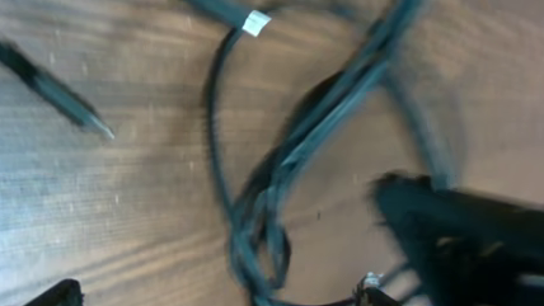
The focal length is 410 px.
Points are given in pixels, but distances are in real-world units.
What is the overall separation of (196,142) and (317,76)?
8.3 centimetres

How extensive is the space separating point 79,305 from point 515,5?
0.389 metres

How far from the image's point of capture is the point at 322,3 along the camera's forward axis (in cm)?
22.1

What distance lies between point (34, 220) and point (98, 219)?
0.030 metres

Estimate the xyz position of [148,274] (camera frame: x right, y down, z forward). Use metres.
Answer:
(-0.074, 0.072, 0.237)

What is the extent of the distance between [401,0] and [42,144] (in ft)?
0.715

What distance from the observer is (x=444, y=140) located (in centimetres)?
39.8

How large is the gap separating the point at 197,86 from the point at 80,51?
58 mm

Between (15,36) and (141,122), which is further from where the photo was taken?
(141,122)

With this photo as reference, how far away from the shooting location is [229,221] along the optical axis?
0.853ft

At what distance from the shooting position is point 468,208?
174 millimetres

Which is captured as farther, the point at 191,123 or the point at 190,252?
the point at 190,252

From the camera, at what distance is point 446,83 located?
34.8 cm

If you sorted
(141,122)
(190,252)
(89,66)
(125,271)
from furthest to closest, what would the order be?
1. (190,252)
2. (125,271)
3. (141,122)
4. (89,66)

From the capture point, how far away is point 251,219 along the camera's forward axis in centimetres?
27.4

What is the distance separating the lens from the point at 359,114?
0.292m

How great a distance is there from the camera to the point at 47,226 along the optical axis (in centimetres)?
17.9

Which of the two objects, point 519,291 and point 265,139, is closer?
point 519,291

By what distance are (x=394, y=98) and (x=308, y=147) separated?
0.083 meters

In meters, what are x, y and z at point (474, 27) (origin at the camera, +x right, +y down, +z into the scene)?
(0.152, -0.095, 0.332)

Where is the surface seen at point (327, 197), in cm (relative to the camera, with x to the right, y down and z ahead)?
(4.1, 3.4, 32.0)

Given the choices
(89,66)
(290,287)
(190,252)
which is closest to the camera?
(89,66)

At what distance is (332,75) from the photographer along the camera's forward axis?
254 millimetres
